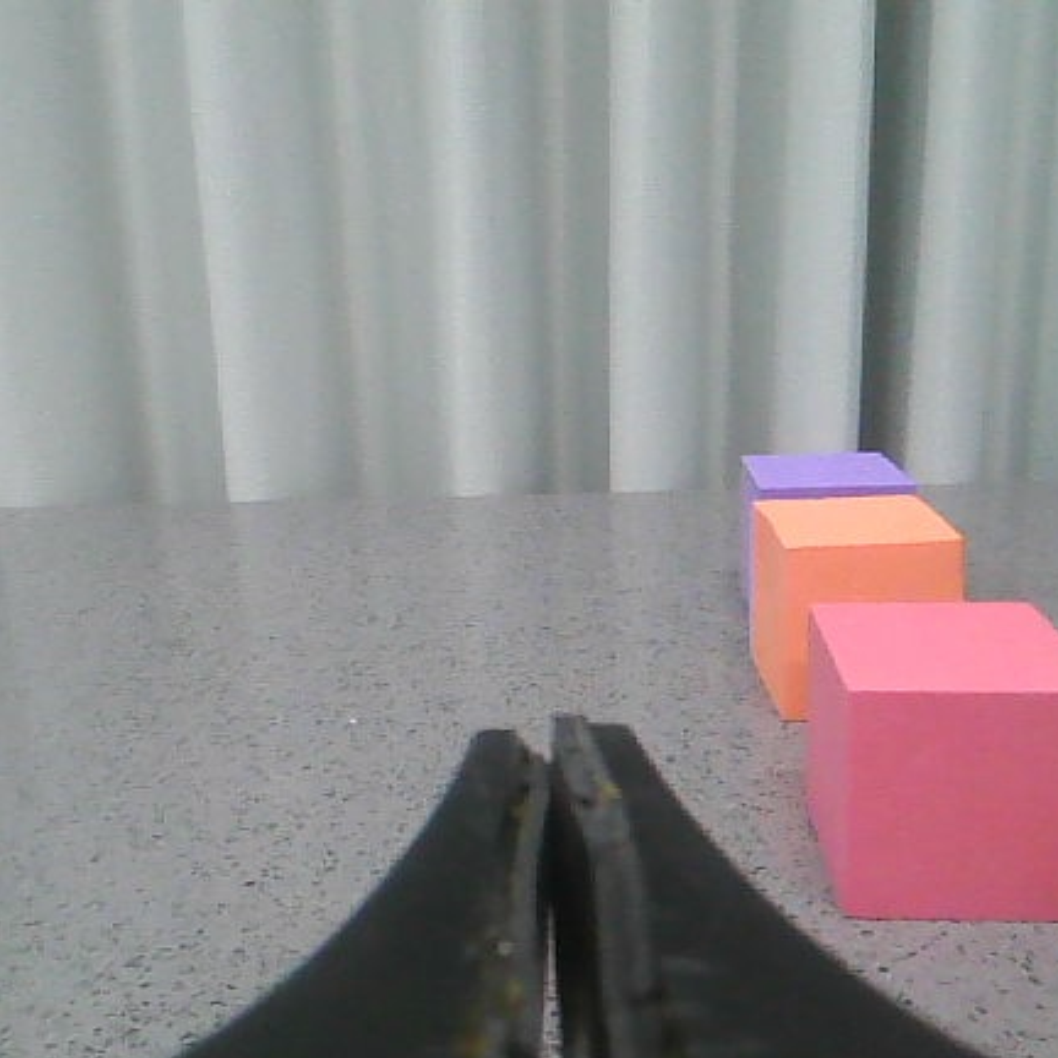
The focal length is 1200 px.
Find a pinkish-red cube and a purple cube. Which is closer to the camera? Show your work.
Pinkish-red cube: at (961, 716), depth ≈ 27.8 cm
Purple cube: at (775, 476), depth ≈ 49.1 cm
Compare the depths: 27.8 < 49.1
Closer to the camera: pinkish-red cube
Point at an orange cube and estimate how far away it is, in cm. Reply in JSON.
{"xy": [824, 549], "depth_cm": 38.9}
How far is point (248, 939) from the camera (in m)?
0.295
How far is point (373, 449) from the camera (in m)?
0.754
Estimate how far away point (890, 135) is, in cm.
68.6
